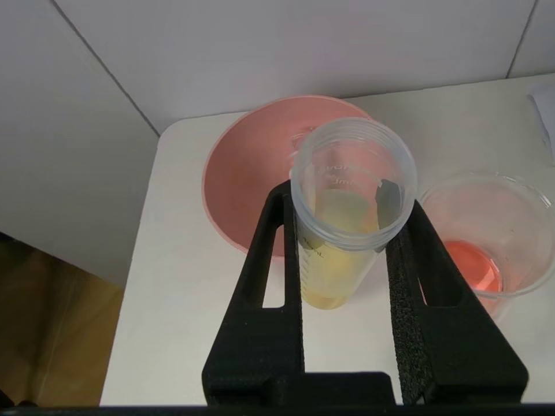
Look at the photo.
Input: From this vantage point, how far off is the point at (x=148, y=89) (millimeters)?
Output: 405 millimeters.
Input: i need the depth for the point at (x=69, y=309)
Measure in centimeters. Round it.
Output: 132 centimeters.
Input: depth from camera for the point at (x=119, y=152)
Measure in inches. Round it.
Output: 20 inches.
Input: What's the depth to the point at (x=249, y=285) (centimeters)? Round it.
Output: 9 centimeters.
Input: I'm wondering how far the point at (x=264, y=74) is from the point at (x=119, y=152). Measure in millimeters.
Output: 236 millimeters.
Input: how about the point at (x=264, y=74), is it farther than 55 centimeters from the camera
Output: No.
